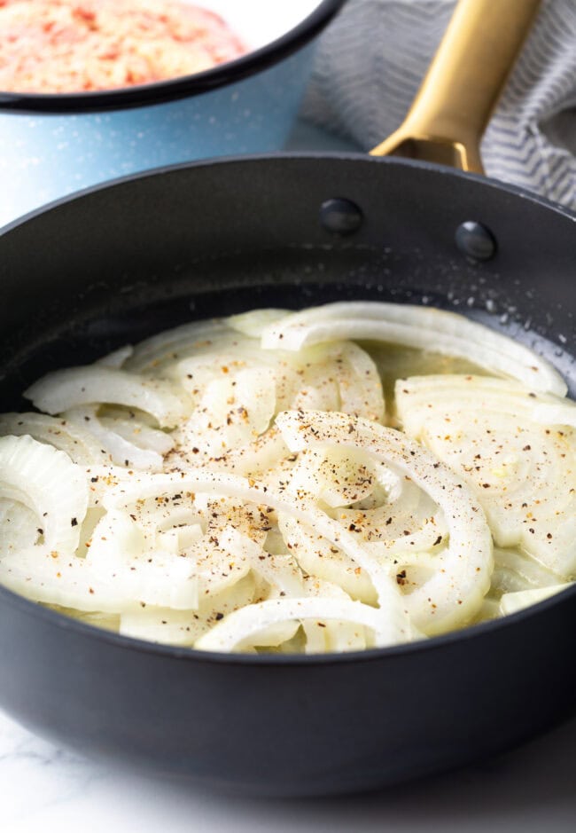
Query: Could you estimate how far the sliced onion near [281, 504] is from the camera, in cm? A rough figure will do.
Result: Looks like 54 centimetres.
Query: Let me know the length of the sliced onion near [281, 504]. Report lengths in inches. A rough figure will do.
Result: It's about 4 inches long.
